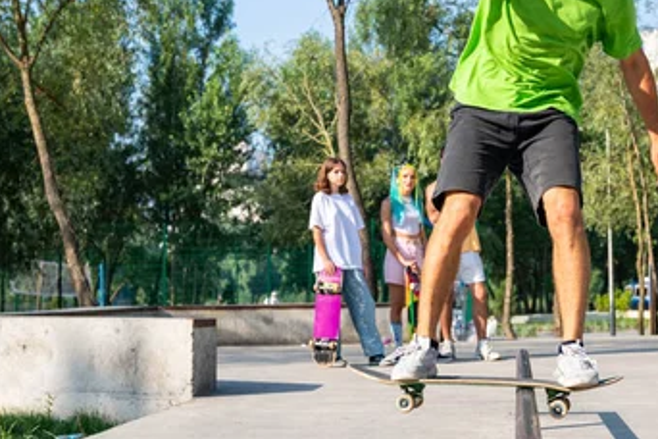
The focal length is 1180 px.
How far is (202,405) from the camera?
777cm

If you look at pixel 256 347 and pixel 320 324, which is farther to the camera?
pixel 256 347

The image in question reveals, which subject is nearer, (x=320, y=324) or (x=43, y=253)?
(x=320, y=324)

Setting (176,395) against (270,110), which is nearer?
(176,395)

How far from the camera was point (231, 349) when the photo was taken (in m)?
16.7

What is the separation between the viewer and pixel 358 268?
11.0 m

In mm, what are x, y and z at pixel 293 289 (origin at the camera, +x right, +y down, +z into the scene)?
(-672, 1336, 22532)

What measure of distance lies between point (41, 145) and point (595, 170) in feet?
72.1

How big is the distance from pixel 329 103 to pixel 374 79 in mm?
2267

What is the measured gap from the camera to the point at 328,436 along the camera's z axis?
20.1 ft

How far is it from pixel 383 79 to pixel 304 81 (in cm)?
346

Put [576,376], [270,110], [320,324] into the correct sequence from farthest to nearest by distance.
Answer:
[270,110]
[320,324]
[576,376]

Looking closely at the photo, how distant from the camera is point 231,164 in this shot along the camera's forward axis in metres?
56.0

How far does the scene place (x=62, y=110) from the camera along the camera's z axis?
1035 inches

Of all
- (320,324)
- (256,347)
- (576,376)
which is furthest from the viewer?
(256,347)

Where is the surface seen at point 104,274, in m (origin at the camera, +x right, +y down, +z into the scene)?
(-4.63, 1.13, 24.82)

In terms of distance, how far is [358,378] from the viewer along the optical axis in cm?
963

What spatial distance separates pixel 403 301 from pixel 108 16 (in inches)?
531

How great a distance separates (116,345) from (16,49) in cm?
1954

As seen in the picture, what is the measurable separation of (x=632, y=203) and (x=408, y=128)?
32.1 ft

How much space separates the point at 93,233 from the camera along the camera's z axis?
2828cm

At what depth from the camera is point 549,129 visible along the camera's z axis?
4.89 meters

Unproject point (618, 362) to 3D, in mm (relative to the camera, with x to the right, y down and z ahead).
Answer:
(2695, 1337, 10816)
